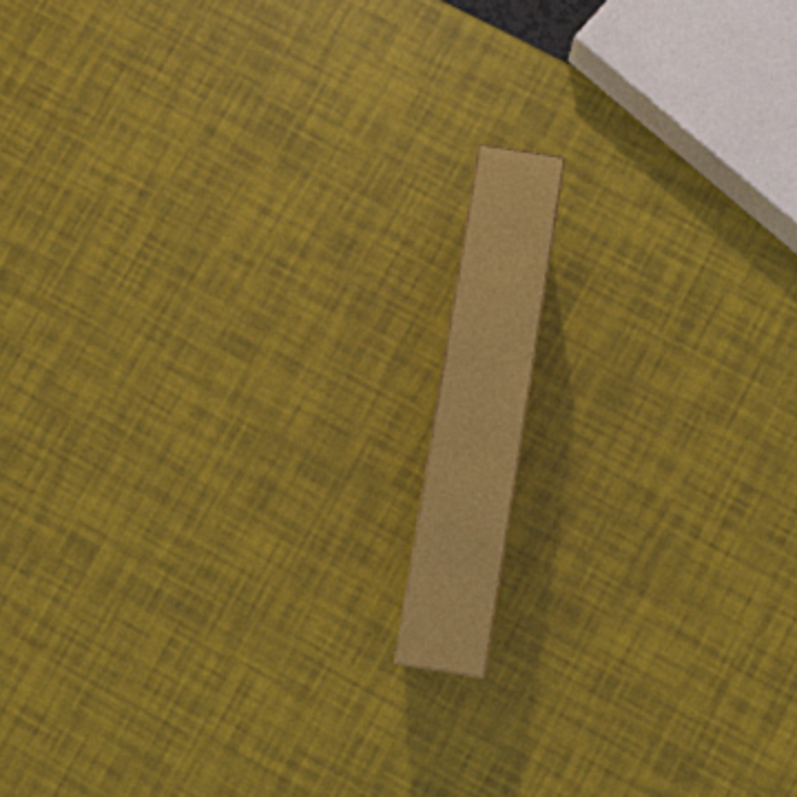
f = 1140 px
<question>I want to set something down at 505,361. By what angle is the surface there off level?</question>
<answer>~0 degrees</answer>
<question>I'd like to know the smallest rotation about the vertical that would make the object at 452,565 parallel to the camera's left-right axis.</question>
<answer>~81 degrees</answer>
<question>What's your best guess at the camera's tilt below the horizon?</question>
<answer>~84 degrees</answer>
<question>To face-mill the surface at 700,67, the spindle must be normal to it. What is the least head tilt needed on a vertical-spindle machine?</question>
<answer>~0 degrees</answer>
